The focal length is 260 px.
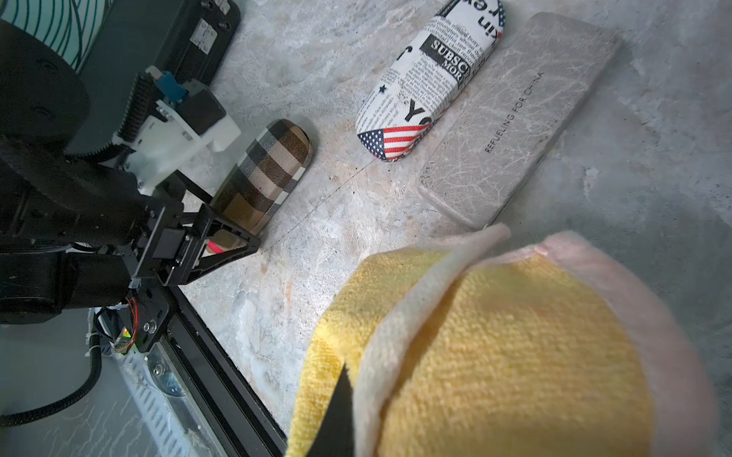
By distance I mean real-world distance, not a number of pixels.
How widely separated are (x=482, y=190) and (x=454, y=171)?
0.025 m

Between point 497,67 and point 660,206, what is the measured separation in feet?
0.499

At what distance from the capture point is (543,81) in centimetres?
19.6

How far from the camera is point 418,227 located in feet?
0.785

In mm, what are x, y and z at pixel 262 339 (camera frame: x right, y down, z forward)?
(-121, 116, 281)

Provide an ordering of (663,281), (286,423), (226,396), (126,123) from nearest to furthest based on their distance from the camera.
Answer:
(663,281), (126,123), (286,423), (226,396)

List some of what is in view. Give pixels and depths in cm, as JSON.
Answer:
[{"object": "plaid case", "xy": [264, 174], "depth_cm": 27.5}]

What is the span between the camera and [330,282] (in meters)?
0.262

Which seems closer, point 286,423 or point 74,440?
point 286,423

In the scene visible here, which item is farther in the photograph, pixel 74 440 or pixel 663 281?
pixel 74 440

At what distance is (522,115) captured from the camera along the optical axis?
196mm

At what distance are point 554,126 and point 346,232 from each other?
19.2cm

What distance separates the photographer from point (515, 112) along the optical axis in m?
0.198

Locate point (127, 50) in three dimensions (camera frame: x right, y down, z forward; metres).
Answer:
(-0.360, -0.240, 0.376)

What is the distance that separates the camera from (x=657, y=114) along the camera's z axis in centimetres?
19.4

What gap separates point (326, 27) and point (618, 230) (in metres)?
0.375

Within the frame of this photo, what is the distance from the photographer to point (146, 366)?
0.331m

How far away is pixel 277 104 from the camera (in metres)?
0.340
